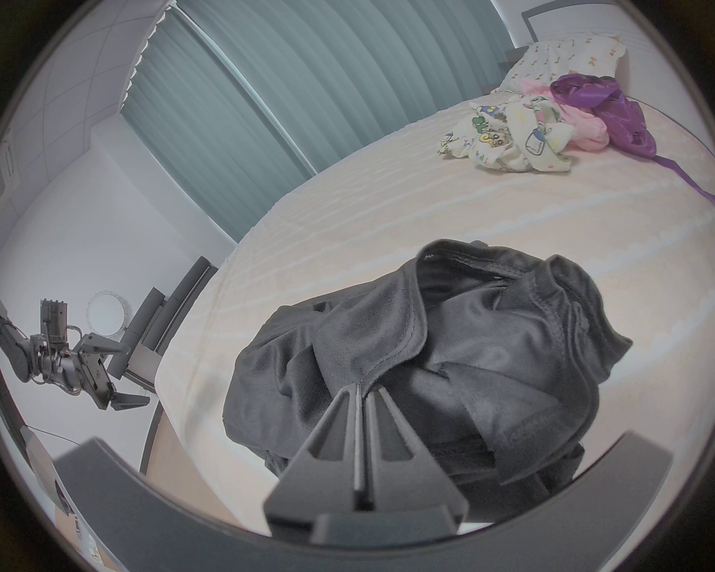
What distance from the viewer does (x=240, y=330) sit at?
321 millimetres

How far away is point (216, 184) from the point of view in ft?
5.453

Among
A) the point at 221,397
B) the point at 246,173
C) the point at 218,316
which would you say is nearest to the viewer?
the point at 221,397

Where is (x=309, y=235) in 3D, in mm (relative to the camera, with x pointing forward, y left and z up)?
(422, 108, 115)

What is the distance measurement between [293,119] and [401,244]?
1.635m

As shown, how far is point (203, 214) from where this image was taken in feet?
6.342

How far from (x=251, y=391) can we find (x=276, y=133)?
1824mm

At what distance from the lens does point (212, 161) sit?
4.763 ft

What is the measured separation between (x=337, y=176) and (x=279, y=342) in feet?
2.518

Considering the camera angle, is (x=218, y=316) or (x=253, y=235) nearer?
(x=218, y=316)

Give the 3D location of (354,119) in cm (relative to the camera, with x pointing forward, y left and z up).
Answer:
(112.6, 1.9, 120.5)

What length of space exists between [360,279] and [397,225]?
0.098m

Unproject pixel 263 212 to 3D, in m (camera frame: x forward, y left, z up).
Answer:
(1.905, 1.015, 0.805)

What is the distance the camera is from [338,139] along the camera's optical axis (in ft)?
4.143

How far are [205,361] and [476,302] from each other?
48.4cm

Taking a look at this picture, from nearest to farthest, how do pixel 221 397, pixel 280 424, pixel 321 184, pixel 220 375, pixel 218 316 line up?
pixel 280 424 → pixel 221 397 → pixel 220 375 → pixel 218 316 → pixel 321 184

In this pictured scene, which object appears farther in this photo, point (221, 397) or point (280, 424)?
point (221, 397)

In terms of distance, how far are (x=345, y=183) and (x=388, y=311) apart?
0.578 metres

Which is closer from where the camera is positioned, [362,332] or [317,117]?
[362,332]

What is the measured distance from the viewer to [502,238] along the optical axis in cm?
15.3

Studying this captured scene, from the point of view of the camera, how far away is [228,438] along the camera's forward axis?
6.63 inches

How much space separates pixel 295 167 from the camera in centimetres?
148.1

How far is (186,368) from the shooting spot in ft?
1.242
